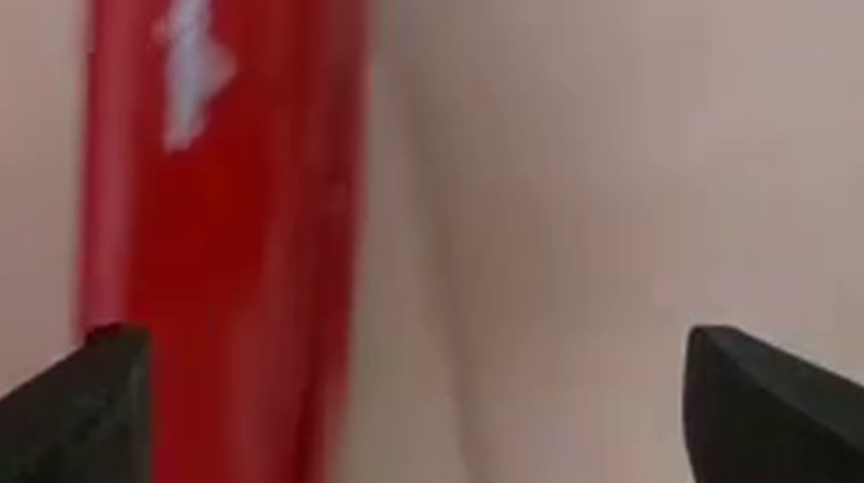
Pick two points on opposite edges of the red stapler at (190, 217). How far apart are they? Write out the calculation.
Physical size ≈ 3.9 cm
Endpoints: (80, 213), (357, 223)
Apparent size = √((357 − 80)² + (223 − 213)²) = 277 px
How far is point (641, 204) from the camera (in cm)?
20.0
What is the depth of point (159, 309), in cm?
14.8
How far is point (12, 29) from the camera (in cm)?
20.3
